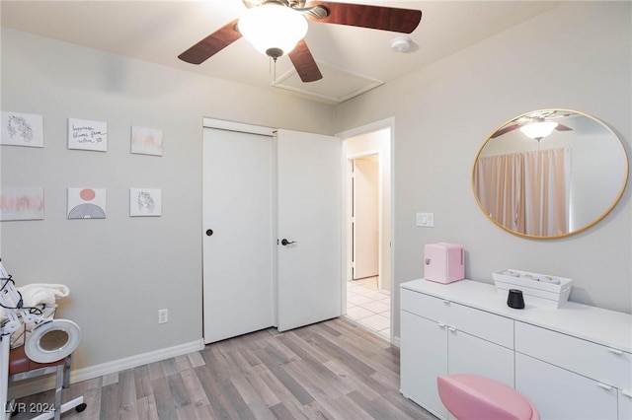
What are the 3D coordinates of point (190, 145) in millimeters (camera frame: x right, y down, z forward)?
(-1134, -582, 2648)

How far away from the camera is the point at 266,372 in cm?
237

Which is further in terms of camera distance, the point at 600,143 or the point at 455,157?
the point at 455,157

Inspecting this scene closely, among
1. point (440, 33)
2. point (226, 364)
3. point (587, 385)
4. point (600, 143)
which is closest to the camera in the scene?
point (587, 385)

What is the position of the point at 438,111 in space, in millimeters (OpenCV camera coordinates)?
(1014, -810, 2426)

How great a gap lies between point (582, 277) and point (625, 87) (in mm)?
1044

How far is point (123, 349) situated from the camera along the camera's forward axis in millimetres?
2383

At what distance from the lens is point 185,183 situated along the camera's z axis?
2.63 metres

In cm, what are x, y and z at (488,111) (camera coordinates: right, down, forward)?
(124, -71, 212)

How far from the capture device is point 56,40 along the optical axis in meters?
2.12

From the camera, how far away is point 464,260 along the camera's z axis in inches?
88.5

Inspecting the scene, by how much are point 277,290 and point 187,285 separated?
2.93 ft

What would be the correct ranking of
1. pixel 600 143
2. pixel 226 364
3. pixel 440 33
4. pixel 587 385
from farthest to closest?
pixel 226 364 > pixel 440 33 > pixel 600 143 > pixel 587 385

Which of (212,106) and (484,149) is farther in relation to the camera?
(212,106)

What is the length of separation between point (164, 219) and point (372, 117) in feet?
7.28

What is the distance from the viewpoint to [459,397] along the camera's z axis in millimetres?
1300

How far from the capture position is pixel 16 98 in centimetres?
201

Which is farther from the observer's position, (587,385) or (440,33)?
(440,33)

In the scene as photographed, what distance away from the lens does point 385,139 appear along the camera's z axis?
4.39m

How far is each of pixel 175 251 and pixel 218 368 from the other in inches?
41.3

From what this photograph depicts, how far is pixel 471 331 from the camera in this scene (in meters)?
1.69

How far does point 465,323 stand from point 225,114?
260cm

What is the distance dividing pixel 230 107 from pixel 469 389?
9.18ft
